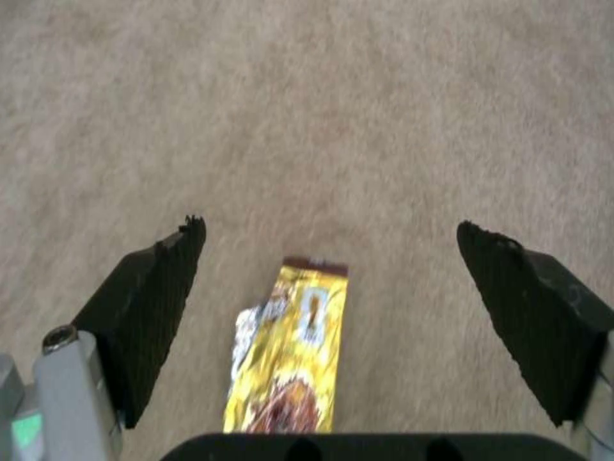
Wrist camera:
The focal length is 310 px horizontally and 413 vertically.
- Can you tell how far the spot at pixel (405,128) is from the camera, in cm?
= 30.5
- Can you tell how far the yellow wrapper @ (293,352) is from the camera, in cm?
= 21.9
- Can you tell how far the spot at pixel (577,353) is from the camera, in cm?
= 7.2
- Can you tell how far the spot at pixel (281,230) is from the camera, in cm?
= 25.7
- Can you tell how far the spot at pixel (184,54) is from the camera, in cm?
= 28.8
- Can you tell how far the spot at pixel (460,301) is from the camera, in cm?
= 26.5
